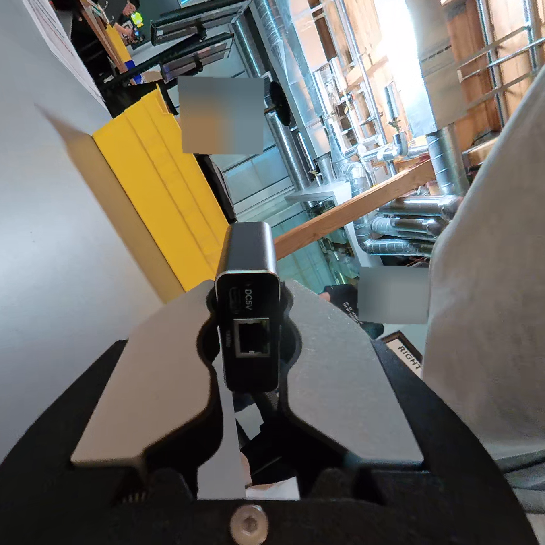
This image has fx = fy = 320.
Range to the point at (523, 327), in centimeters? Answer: about 11.3 centimeters
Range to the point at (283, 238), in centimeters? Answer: about 314.0 centimeters
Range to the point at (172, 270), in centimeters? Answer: about 46.0 centimeters
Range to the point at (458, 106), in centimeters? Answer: about 267.4 centimeters
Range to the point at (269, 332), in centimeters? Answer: about 11.6 centimeters
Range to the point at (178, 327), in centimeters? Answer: about 9.5 centimeters
